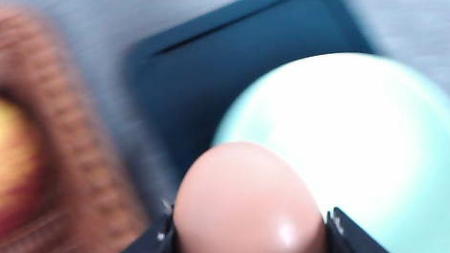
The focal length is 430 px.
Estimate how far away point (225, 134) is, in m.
0.226
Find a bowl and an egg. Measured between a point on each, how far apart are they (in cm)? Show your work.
Bowl: at (388, 167), depth ≈ 26.9 cm
Egg: at (253, 242), depth ≈ 10.5 cm
Offset in the image plane ≈ 8.2 cm
Depth offset = 26.9 - 10.5 = 16.4 cm
Straight-line distance = √(offset in the image plane² + depth offset²) = √(8.2² + 16.4²) = 18.3 cm
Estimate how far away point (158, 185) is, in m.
0.270
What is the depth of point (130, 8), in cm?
30.3
